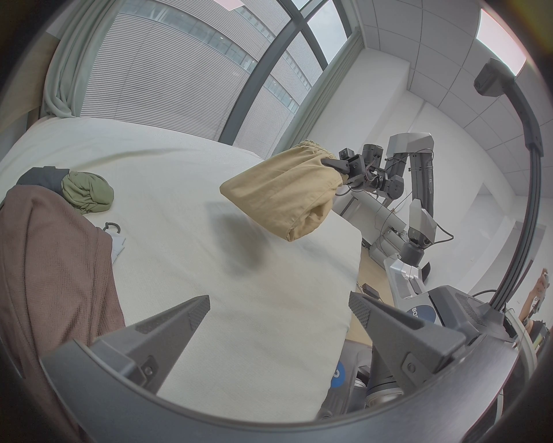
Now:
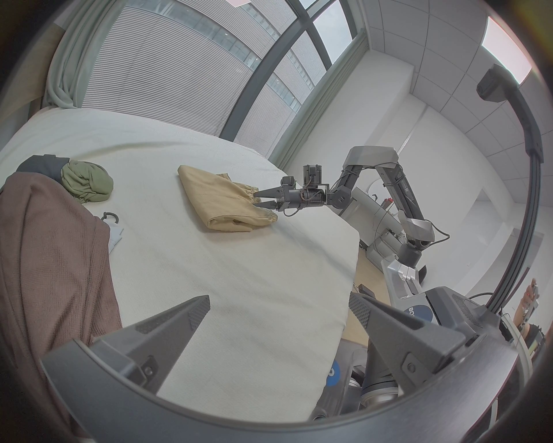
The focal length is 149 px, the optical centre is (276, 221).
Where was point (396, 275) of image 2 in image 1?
[399, 275]
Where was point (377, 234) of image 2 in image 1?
[379, 232]
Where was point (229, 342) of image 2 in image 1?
[233, 348]
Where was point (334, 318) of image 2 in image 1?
[337, 320]
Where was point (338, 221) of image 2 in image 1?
[340, 221]
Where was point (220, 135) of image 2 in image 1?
[219, 139]
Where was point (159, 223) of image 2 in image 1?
[161, 231]
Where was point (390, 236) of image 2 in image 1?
[392, 234]
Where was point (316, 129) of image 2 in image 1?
[315, 129]
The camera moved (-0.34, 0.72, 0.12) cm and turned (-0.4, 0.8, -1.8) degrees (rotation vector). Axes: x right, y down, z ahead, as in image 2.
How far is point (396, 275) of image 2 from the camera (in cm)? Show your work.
Match in image 1: (399, 275)
Lens distortion: too large to triangulate
Estimated depth ~ 37.4 cm
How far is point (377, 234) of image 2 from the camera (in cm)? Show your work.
Match in image 1: (379, 232)
Lens distortion: too large to triangulate
Estimated depth ~ 232.9 cm
